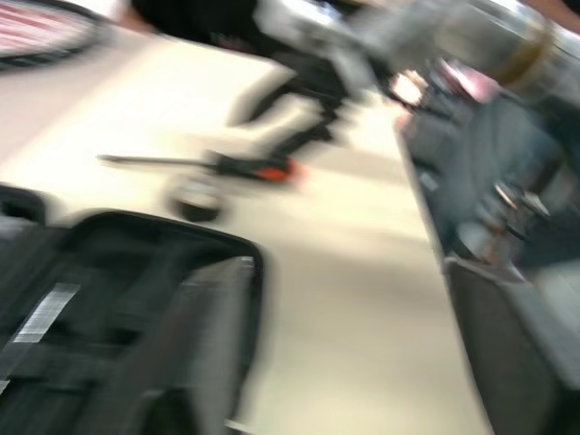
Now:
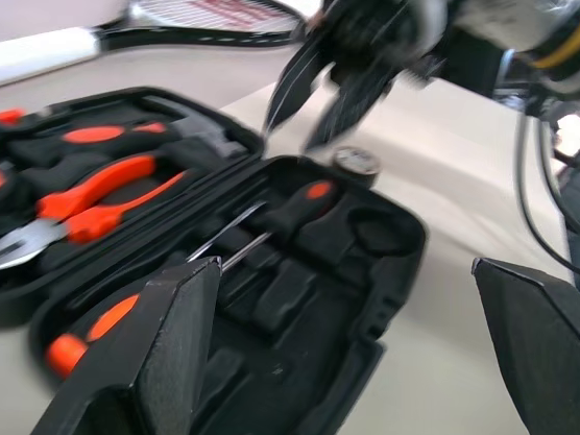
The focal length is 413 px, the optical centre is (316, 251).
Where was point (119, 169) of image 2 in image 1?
out of view
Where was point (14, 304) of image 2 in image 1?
out of view
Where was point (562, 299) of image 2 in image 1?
on the gripper
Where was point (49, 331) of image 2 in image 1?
out of view
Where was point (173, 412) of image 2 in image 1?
on the gripper
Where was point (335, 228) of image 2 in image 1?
hidden
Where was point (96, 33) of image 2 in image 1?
out of view
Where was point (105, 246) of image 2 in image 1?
out of view
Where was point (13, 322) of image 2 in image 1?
out of view
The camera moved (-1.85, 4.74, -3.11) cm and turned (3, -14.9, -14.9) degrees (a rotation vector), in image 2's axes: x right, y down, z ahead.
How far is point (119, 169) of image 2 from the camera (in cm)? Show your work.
In image 1: out of view, so can't triangulate
Depth ≈ 26.4 cm
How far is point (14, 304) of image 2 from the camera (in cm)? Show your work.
In image 1: out of view, so can't triangulate
Depth ≈ 18.2 cm
